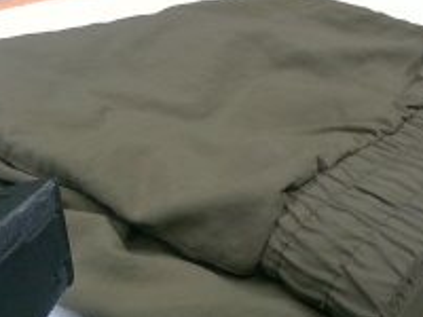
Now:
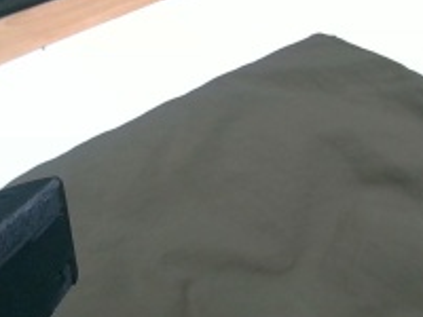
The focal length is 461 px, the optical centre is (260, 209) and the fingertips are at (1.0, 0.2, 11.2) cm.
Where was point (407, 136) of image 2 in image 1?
[316, 35]
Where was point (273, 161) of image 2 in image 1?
[200, 49]
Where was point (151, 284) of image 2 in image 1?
[75, 103]
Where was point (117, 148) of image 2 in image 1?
[66, 36]
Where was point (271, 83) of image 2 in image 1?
[209, 12]
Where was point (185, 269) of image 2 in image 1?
[108, 101]
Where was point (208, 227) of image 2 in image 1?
[135, 84]
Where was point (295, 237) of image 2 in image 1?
[210, 96]
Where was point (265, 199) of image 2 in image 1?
[188, 71]
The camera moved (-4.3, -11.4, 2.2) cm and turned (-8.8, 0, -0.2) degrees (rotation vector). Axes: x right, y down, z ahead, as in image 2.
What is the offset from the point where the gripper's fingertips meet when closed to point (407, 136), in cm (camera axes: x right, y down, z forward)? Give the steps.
In image 1: (316, 35)
Lens distortion: small
Corrected for the turn = (316, 35) rotated by (8.8, 0, 0.2) degrees = (321, -51)
Shift in y = -51 − 136 = -187 px
Pixels from centre = -51 − 209 = -260 px
Depth = (focal length × move down − pixels from centre × move ahead) / shift = (461 × (-11.4) − (-260) × 2.2) / (-187) = (-5255.4 − (-572)) / (-187) = -4683.4 / (-187) = 25.0 cm
Right of the camera = (x − centre x) × depth / focal length = (407 − 260) × 25.0 / 461 = 8.0 cm
Down from the camera = (y − centre y) × depth / focal length = (136 − 209) × 25.0 / 461 = -4.0 cm
From the fingertips = (right, down, depth) − fingertips = (8.0, -4.0, 25.0) − (1.0, 0.2, 11.2) = (7.0, -4.2, 13.8) cm
Would the fingertips close on that exact spot? no
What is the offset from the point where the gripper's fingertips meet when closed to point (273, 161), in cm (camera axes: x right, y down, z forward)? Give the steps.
In image 1: (200, 49)
Lens distortion: small
Corrected for the turn = (200, 49) rotated by (8.8, 0, 0.2) degrees = (197, -36)
Shift in y = -36 − 161 = -197 px
Pixels from centre = -36 − 209 = -245 px
Depth = (focal length × move down − pixels from centre × move ahead) / shift = (461 × (-11.4) − (-245) × 2.2) / (-197) = (-5255.4 − (-539)) / (-197) = -4716.4 / (-197) = 23.9 cm
Right of the camera = (x − centre x) × depth / focal length = (273 − 260) × 23.9 / 461 = 0.7 cm
Down from the camera = (y − centre y) × depth / focal length = (161 − 209) × 23.9 / 461 = -2.5 cm
From the fingertips = (right, down, depth) − fingertips = (0.7, -2.5, 23.9) − (1.0, 0.2, 11.2) = (-0.3, -2.7, 12.7) cm
Would the fingertips close on that exact spot? no
